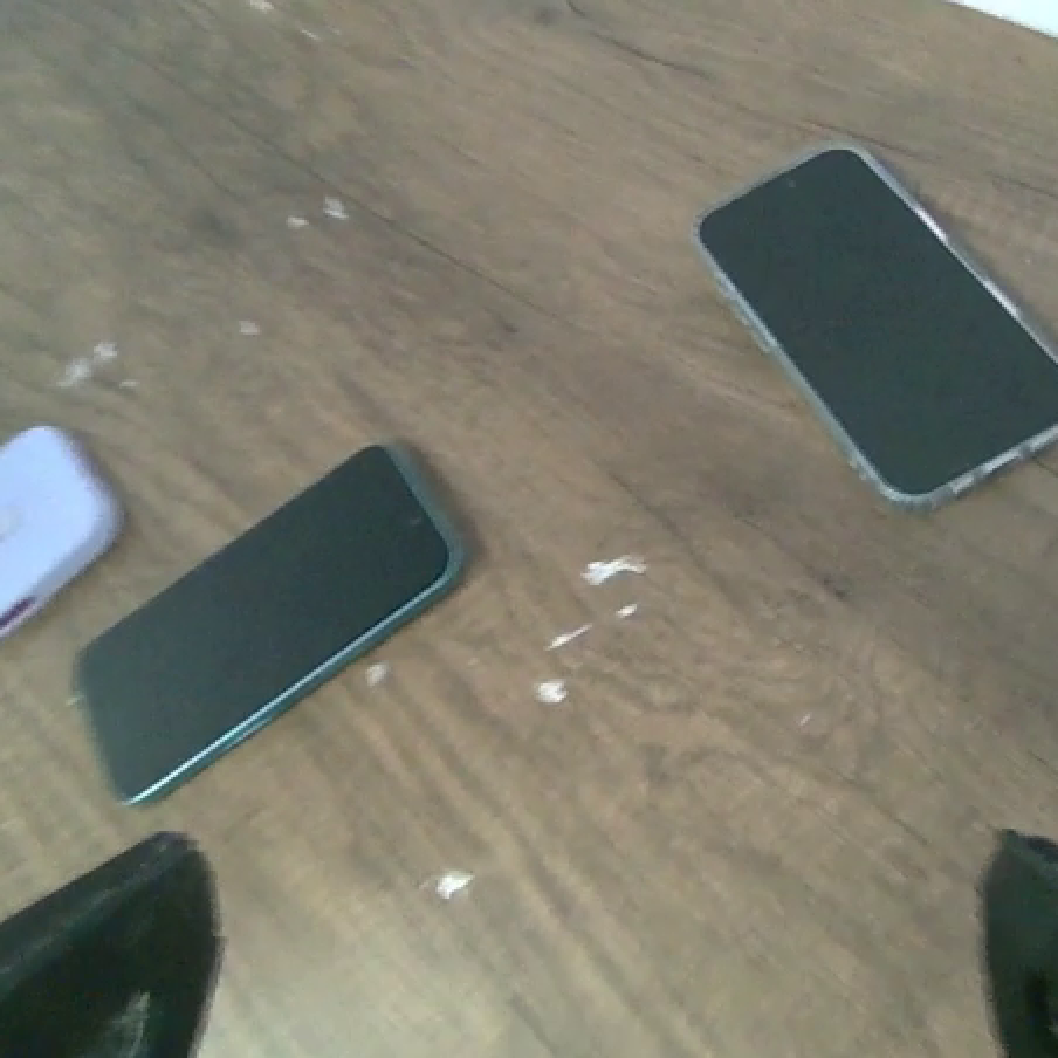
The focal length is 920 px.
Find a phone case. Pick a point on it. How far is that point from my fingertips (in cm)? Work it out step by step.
Where the fingertips would meet: at (600, 891), depth: about 9.5 cm
Phone case: at (1045, 340), depth: about 29.8 cm
Ahead = object depth - fingertip depth = 29.8 - 9.5 = 20.3 cm
Right of the fingertips: about 14.9 cm
Down from the fingertips: about -10.7 cm
Straight-line distance = sqrt(ahead^2 + right^2 + down^2) = sqrt(20.3^2 + 14.9^2 + (-10.7)^2) = 27.4 cm
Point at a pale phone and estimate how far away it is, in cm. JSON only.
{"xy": [31, 516], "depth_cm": 36.9}
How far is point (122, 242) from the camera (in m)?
0.448
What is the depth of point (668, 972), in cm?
25.6
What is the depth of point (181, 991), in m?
0.090
